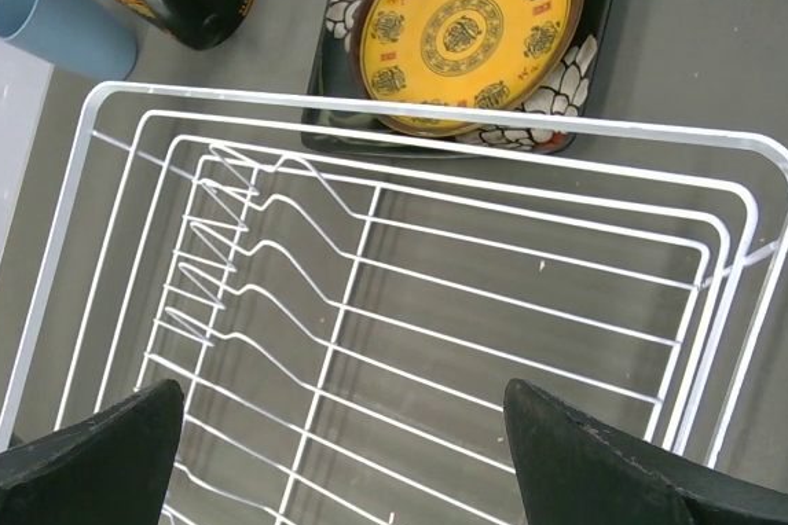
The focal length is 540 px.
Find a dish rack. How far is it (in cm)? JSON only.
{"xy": [343, 309], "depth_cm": 38.2}
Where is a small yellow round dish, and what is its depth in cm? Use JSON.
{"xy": [436, 44], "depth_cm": 35.6}
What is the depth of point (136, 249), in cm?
50.0
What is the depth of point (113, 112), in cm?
54.0
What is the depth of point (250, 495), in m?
0.407
